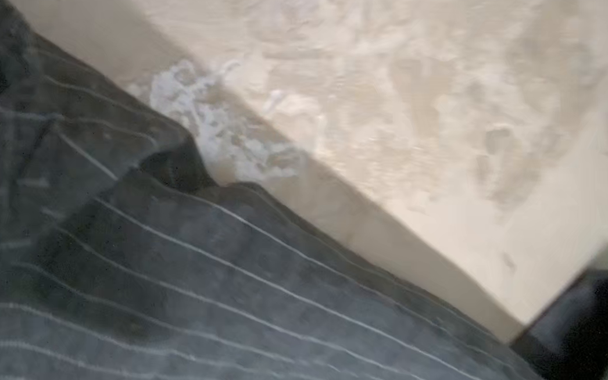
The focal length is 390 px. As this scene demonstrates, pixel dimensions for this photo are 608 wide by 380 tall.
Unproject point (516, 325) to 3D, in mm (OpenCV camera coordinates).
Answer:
(119, 77, 274)

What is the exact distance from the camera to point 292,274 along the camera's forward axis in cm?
13.2

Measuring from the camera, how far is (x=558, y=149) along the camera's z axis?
244 millimetres

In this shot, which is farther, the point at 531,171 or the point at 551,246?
the point at 551,246

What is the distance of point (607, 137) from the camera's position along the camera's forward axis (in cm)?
26.3

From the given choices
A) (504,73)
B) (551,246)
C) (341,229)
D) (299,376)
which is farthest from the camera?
(551,246)

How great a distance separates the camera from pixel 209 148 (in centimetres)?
14.0

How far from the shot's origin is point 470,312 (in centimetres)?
24.7

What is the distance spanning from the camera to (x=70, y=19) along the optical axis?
10.7 centimetres

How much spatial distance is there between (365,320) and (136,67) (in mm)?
116

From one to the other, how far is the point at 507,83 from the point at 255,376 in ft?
0.539

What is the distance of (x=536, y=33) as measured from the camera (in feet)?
0.699

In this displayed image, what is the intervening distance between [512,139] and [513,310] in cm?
10.0

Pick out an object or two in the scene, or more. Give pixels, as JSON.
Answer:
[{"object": "cloth", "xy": [251, 312]}]

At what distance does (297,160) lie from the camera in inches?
6.39

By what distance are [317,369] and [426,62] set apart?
12.4 cm

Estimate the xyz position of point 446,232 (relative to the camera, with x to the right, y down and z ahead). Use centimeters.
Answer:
(6.5, 2.1, 21.9)

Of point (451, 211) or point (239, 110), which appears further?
point (451, 211)
